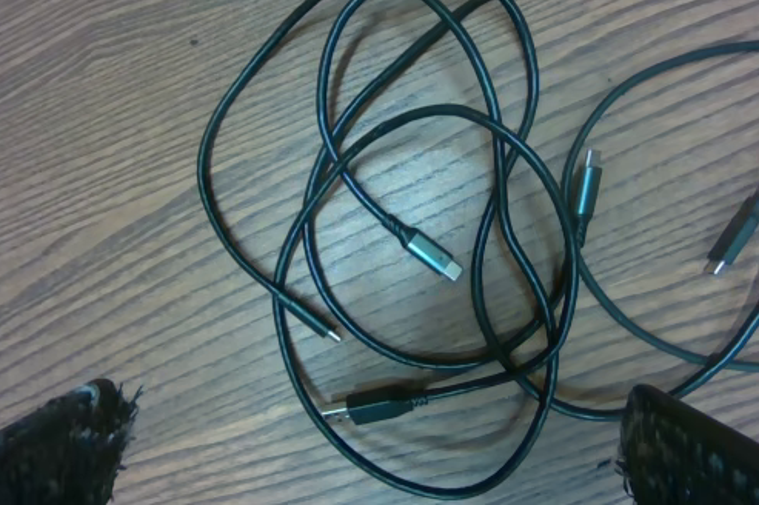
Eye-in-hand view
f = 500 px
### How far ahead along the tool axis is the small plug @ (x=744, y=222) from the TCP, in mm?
The fingertips would draw even with the small plug @ (x=744, y=222) after a forward move of 127 millimeters.

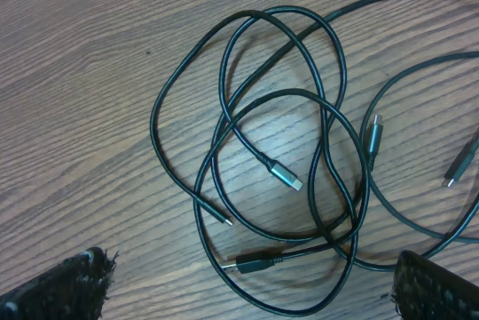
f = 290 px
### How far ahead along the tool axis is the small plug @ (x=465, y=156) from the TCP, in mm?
The fingertips would draw even with the small plug @ (x=465, y=156) after a forward move of 127 millimeters.

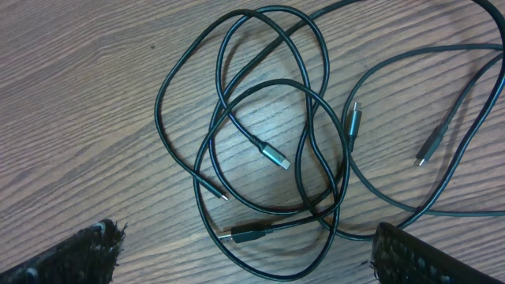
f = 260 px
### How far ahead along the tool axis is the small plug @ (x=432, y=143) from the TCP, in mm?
The fingertips would draw even with the small plug @ (x=432, y=143) after a forward move of 126 millimeters.

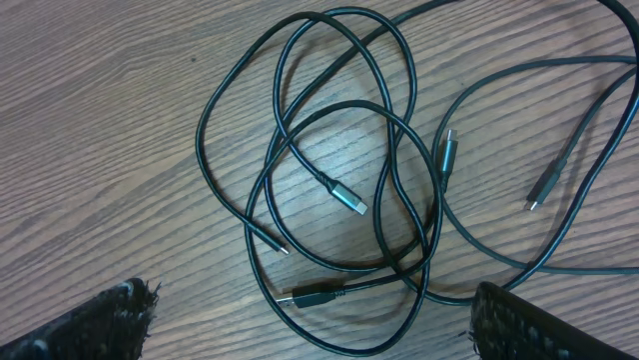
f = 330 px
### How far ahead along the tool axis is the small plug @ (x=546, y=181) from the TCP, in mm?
The fingertips would draw even with the small plug @ (x=546, y=181) after a forward move of 126 millimeters.

